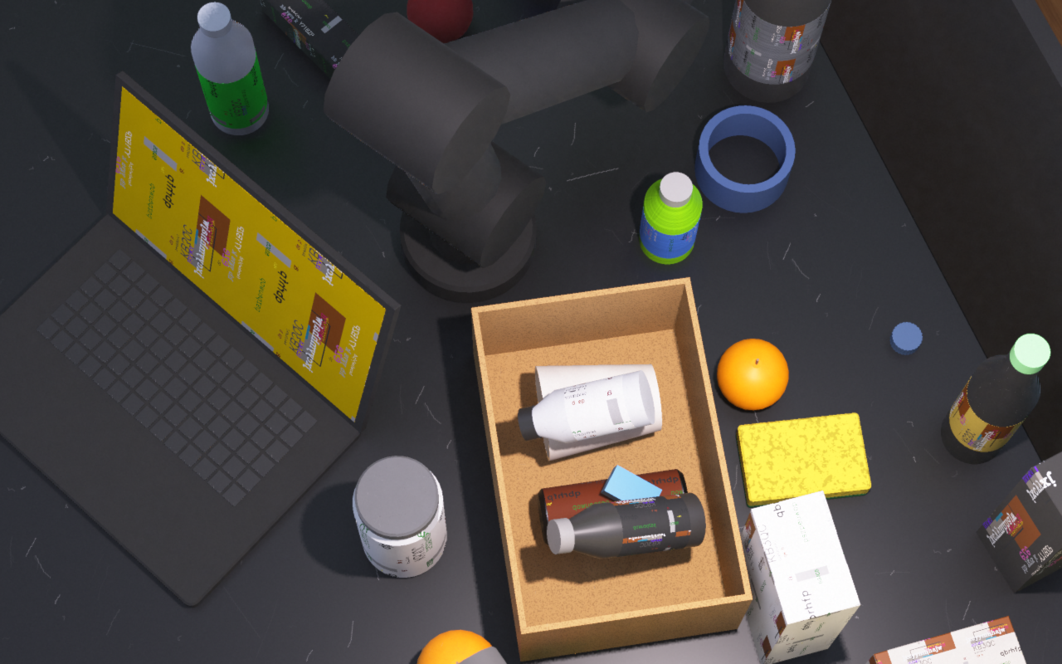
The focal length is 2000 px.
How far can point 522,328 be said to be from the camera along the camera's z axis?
185.6cm

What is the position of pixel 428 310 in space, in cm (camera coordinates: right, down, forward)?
(-9.9, -2.0, 192.9)

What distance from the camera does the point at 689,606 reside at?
5.607 ft

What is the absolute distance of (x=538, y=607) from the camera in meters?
1.826

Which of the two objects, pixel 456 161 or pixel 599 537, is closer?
pixel 456 161

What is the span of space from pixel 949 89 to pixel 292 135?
684mm

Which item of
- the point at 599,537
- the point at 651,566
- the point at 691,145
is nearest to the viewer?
the point at 599,537

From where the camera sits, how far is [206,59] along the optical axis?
6.108 ft

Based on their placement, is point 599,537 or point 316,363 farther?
point 316,363

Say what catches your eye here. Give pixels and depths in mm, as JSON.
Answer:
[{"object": "box", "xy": [796, 578], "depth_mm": 1656}]

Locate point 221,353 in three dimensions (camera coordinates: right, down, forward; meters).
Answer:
(-0.294, 0.021, 1.898)

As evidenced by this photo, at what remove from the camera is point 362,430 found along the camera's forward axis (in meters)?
1.873

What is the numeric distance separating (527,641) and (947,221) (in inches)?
31.14

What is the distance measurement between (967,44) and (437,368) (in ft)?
2.049

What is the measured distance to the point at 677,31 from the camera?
1743 mm

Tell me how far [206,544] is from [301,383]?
0.575 feet

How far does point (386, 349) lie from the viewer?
1762mm

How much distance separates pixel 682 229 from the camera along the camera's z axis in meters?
1.871
